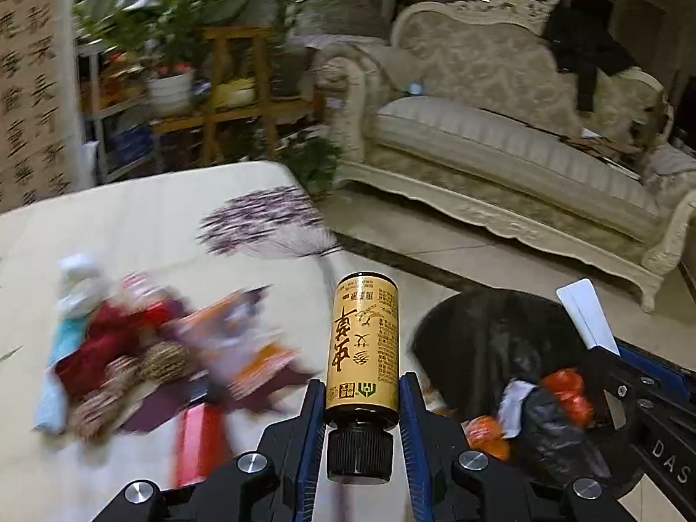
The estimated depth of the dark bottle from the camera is 4.4 inches.
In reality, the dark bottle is 0.9 inches wide.
